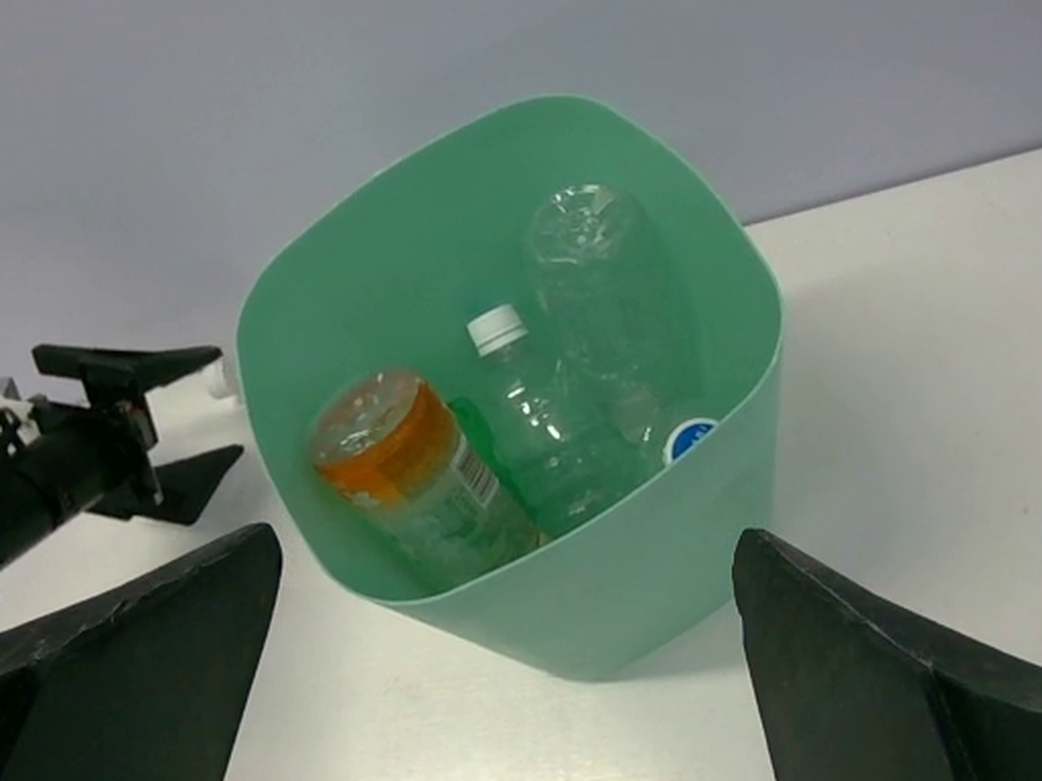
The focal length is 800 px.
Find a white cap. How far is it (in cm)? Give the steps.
Position in the image: (499, 327)
Opposite edges: (472, 341), (520, 317)
Apparent span = √((520 − 472)² + (341 − 317)²) = 54 px
Actual span ≈ 2.9 cm
Distance from the camera = focal length × actual span ÷ apparent span = 800 × 2.9 ÷ 54 = 43.0 cm
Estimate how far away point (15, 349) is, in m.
0.676
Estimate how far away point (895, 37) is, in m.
0.473
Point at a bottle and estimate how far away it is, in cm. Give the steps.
Position in the image: (390, 449)
Opposite edges: (372, 521), (468, 446)
Apparent span = √((468 − 372)² + (521 − 446)²) = 122 px
Actual span ≈ 5.6 cm
Distance from the camera = focal length × actual span ÷ apparent span = 800 × 5.6 ÷ 122 = 36.7 cm
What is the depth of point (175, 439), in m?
0.704
